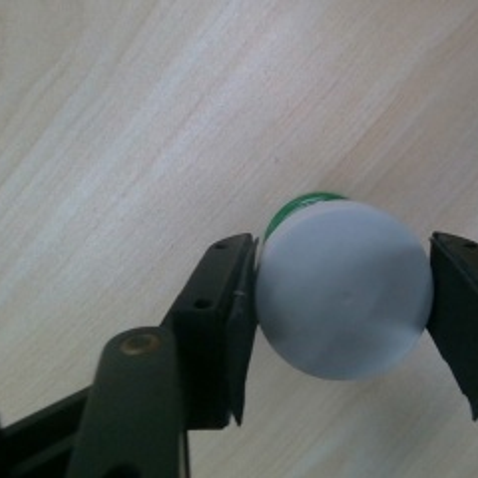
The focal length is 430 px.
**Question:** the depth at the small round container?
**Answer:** 89 millimetres.

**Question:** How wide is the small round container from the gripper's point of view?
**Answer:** roughly 37 millimetres

